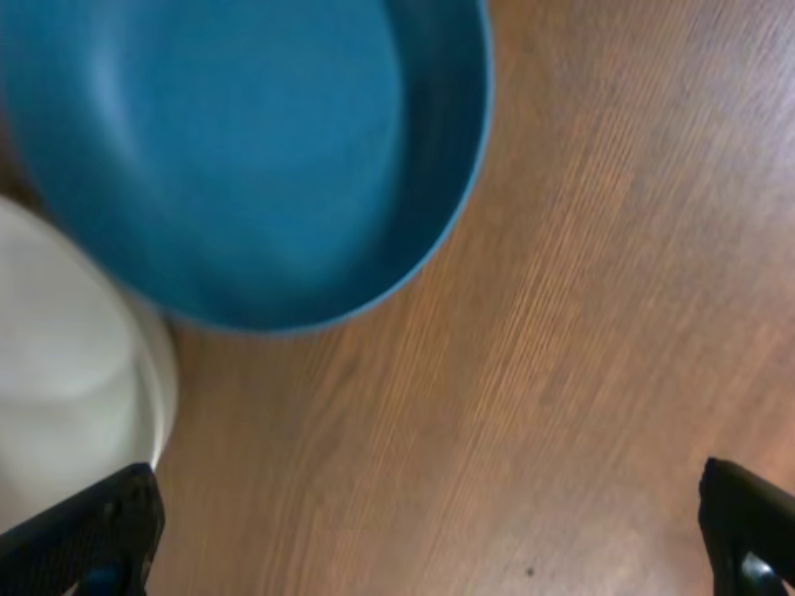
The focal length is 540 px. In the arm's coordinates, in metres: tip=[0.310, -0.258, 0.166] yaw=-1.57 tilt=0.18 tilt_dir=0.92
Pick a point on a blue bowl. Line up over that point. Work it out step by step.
Blue bowl: pixel (247, 134)
Where the gripper would land: (471, 255)
Gap right in the image ≈ -0.107 m
Gap up in the image ≈ 0.055 m
Image right, in the arm's axes = (cos(yaw), sin(yaw)) = (cos(-1.57), sin(-1.57)) = (0.001, -1.000)
Image up, in the arm's axes = (-sin(yaw), cos(yaw)) = (1.000, 0.001)
Move = gap right · image right + gap up · image up = -0.107 · (0.001, -1.000) + 0.055 · (1.000, 0.001) = (0.055, 0.107) m
Target = tip + move = (0.310, -0.258) + (0.055, 0.107) = (0.365, -0.151) m
Distance to move = √(0.055² + 0.107²) = 0.120 m
Lined up already (within 0.02 m)? 0.120 ≥ 0.02, so no
